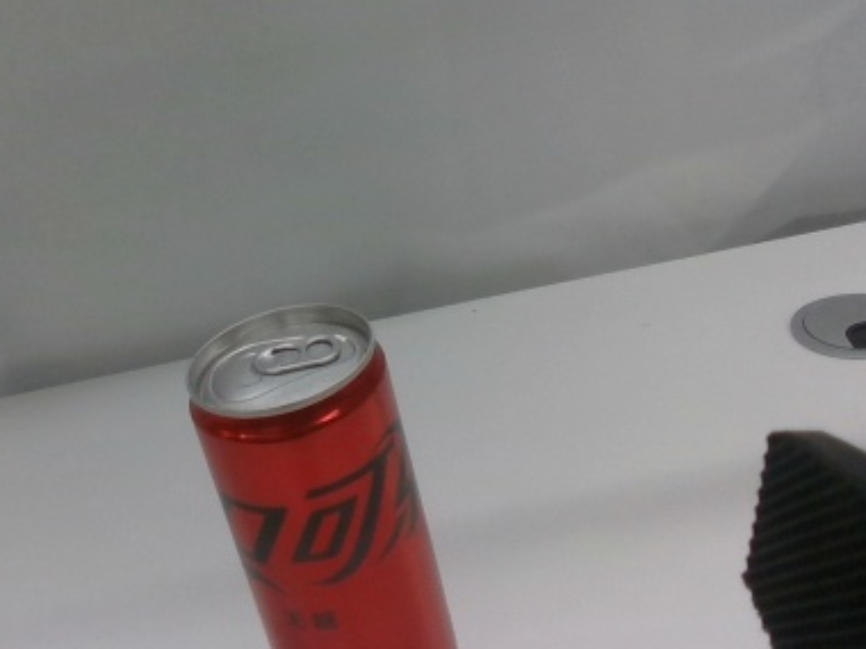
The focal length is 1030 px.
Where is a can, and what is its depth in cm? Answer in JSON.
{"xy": [320, 479], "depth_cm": 26.1}
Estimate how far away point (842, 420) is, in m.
0.428
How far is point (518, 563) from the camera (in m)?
0.398
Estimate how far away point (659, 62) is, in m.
0.578
